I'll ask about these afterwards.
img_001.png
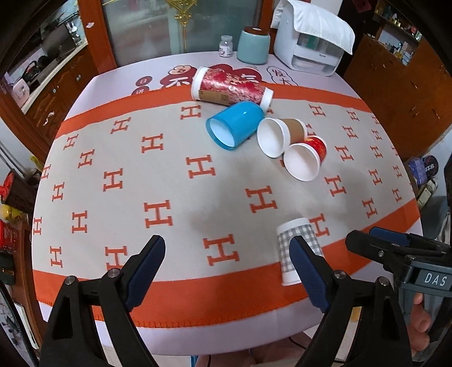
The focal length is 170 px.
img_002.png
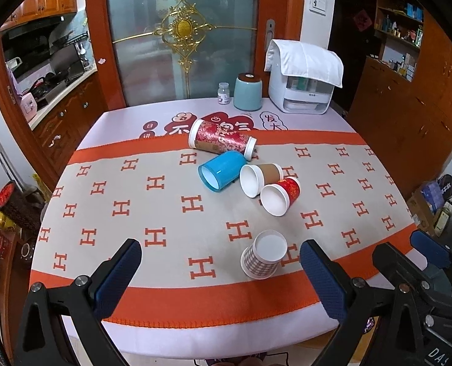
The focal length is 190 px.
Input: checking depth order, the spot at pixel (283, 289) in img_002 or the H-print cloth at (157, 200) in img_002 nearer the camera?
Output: spot at pixel (283, 289) in img_002
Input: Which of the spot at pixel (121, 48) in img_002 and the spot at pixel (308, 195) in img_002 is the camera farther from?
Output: spot at pixel (121, 48) in img_002
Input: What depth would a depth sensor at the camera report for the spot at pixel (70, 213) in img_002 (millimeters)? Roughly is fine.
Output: 381
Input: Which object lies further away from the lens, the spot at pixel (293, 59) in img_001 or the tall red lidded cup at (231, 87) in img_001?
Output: spot at pixel (293, 59) in img_001
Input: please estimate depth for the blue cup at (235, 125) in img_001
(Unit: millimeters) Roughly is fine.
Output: 284
